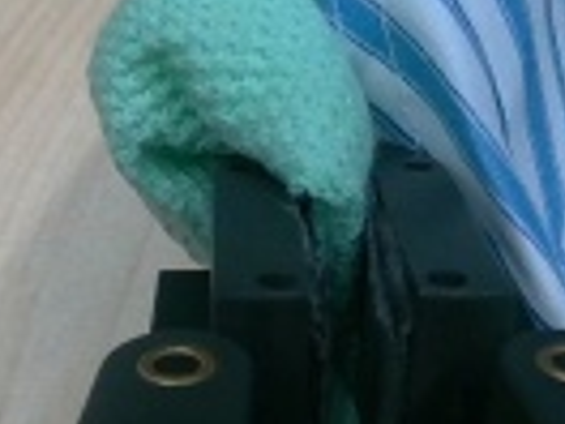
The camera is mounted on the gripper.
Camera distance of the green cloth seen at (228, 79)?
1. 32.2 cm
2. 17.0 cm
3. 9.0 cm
3
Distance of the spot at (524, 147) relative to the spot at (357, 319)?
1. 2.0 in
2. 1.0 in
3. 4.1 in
2
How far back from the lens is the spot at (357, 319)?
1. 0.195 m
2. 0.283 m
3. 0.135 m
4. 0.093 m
4
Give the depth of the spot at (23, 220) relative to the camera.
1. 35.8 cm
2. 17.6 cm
2
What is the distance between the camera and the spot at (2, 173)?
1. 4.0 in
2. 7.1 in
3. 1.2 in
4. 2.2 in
2
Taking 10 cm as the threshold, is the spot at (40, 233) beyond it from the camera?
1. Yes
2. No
1
